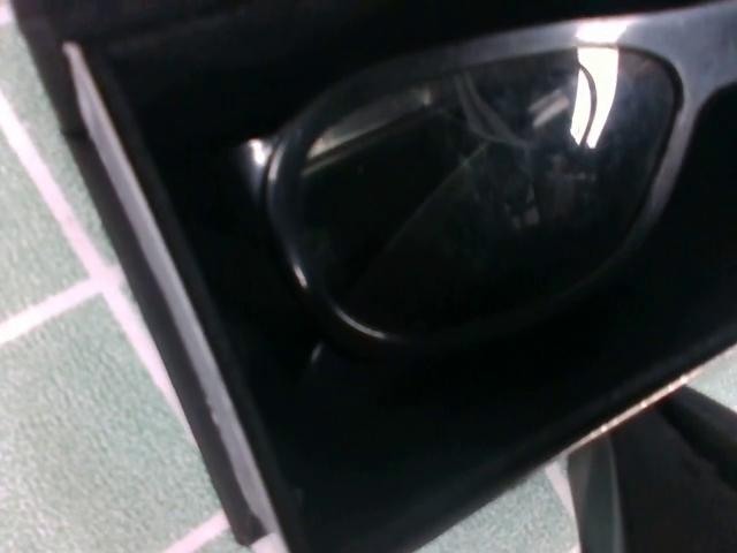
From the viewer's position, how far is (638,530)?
6.6 cm

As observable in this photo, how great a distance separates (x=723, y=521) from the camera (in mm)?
68

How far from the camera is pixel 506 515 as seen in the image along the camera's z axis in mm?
117

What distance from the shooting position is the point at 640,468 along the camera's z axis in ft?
0.264

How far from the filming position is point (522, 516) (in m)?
0.118

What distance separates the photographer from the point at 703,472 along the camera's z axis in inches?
3.14

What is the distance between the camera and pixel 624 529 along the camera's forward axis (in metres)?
0.069

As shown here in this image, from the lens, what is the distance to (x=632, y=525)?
68 mm
